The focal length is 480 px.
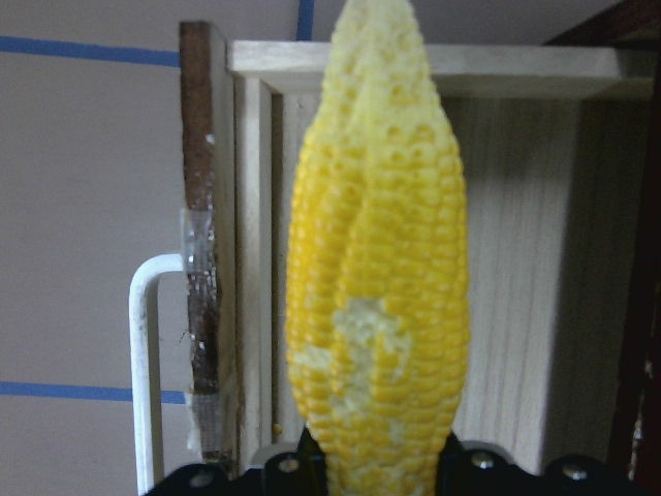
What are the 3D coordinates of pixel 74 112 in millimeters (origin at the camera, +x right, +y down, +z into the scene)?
(-175, -94, 325)

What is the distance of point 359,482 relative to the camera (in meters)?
0.115

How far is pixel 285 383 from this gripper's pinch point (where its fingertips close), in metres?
0.074

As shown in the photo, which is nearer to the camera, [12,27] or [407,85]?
[407,85]

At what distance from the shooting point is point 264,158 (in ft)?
0.620

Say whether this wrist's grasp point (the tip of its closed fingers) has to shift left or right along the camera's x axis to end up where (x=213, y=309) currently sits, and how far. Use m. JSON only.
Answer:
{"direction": "left", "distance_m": 0.051}

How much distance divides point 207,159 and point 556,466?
0.124 meters

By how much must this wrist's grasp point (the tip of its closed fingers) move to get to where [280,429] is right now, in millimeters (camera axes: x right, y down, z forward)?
(-38, 28, 68)

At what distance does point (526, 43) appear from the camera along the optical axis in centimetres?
33.3

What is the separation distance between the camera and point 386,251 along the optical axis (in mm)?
102

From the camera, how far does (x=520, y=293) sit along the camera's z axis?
0.228m

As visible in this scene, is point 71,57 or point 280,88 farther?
point 71,57

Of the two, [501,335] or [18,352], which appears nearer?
[501,335]

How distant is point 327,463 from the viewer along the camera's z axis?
0.118m

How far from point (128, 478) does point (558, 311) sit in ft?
1.081

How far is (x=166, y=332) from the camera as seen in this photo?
1.147ft

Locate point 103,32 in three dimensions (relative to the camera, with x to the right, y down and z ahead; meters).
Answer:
(-0.153, -0.145, 0.319)

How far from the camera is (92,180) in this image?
1.088ft

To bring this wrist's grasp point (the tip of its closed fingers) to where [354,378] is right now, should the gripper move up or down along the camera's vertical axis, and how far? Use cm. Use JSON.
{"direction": "up", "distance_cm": 2.8}

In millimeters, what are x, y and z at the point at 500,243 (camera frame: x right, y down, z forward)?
(78, -3, 224)

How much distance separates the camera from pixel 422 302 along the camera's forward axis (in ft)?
0.345

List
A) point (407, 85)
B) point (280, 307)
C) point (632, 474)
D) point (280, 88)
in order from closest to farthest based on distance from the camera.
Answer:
point (407, 85) < point (632, 474) < point (280, 88) < point (280, 307)

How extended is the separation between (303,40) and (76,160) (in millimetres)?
176

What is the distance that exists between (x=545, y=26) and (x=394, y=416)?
32.3 centimetres

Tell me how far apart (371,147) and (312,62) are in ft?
0.253

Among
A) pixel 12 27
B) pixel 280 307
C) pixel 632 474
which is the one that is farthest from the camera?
pixel 12 27

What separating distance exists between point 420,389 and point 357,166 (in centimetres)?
5.2
